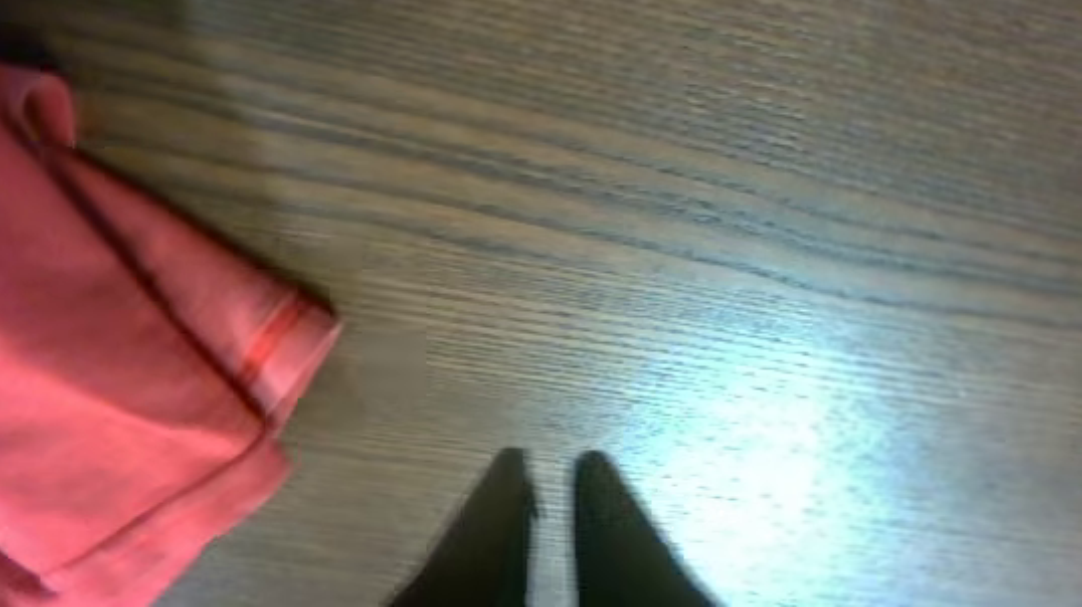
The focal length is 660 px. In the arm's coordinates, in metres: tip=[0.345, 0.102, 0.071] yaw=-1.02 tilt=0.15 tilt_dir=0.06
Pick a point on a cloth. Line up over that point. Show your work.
Cloth: at (119, 354)
Spot straight below the gripper: (529, 287)
Error right in the picture ≈ -0.094 m
Error up in the picture ≈ -0.007 m
Picture right, in the arm's axes = (cos(yaw), sin(yaw)) = (cos(-1.02), sin(-1.02)) = (0.523, -0.852)
Picture up, in the arm's axes = (-sin(yaw), cos(yaw)) = (0.852, 0.523)
Move = error right × picture right + error up × picture up = -0.094 × (0.523, -0.852) + (-0.007) × (0.852, 0.523) = (-0.055, 0.076) m
New position = tip + move = (0.345, 0.102) + (-0.055, 0.076) = (0.290, 0.178) m
Distance to move = √((-0.055)² + 0.076²) = 0.094 m
Lined up before moving (within 0.02 m)? 0.094 ≥ 0.02, so no
